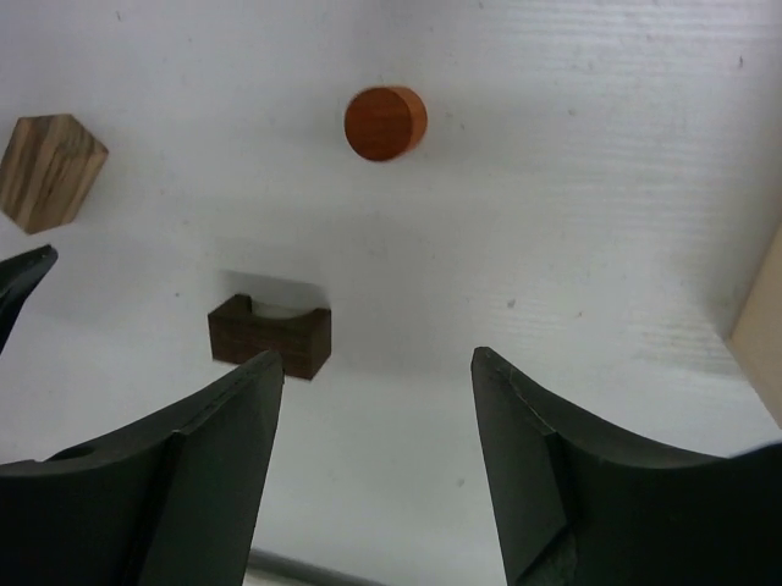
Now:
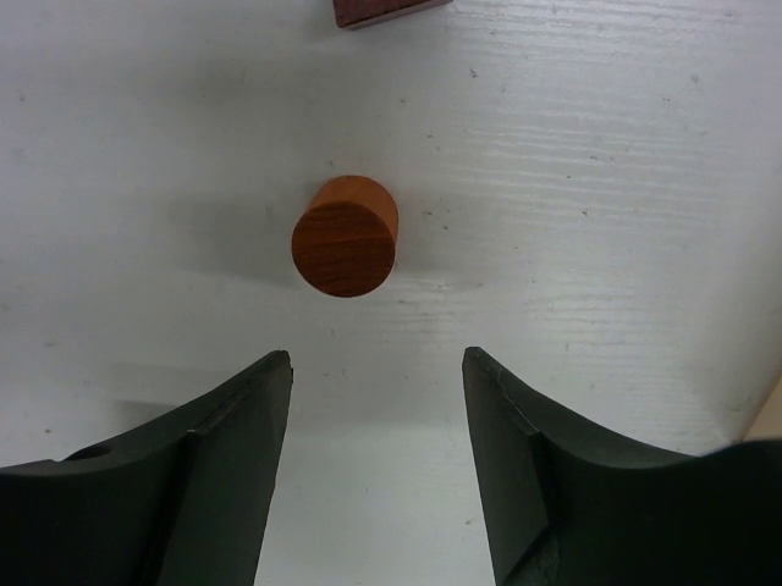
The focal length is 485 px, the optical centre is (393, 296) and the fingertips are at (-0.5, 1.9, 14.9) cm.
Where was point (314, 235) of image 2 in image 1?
[359, 111]
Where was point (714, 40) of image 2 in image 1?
out of view
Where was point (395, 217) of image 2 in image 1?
[423, 116]
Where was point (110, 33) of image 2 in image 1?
out of view
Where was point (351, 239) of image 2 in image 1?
[383, 115]
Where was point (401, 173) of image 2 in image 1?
[430, 85]
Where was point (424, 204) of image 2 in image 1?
[447, 109]
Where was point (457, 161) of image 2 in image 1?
[471, 74]
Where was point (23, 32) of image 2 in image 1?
out of view
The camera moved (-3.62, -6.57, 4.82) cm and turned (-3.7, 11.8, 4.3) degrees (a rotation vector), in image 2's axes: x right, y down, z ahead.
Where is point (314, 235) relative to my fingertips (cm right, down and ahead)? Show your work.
Match in image 1: (359, 111)
Lens distortion: small
Without the rotation = (359, 111) rotated by (3.7, -11.8, -4.3) degrees = (237, 73)
Parallax in y = 73 - 235 = -162 px
Pixels from centre = 73 - 296 = -223 px
Depth = (focal length * move down - pixels from centre * move ahead) / parallax = (485 * (-6.57) - (-223) * 4.82) / (-162) = (-3186.45 - (-1074.86)) / (-162) = -2111.59 / (-162) = 13.0 cm
Right of the camera = (x - centre x) * depth / focal length = (314 - 393) * 13.0 / 485 = -2.1 cm
Down from the camera = (y - centre y) * depth / focal length = (235 - 296) * 13.0 / 485 = -1.6 cm
From the fingertips = (right, down, depth) - fingertips = (-2.1, -1.6, 13.0) - (-0.5, 1.9, 14.9) = (-1.6, -3.5, -1.9) cm
If I closed now, would that point be between the fingertips? no
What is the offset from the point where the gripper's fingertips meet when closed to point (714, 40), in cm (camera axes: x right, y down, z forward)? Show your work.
Match in image 1: out of view, so can't triangulate
Estimated depth ≈ 13.1 cm
Right of the camera ≈ 8.8 cm
Down from the camera ≈ -7.0 cm
From the fingertips = (right, down, depth) - fingertips = (8.8, -7.0, 13.1) - (-0.5, 1.9, 14.9) = (9.3, -8.9, -1.8) cm
If I closed now, would that point be between the fingertips? no
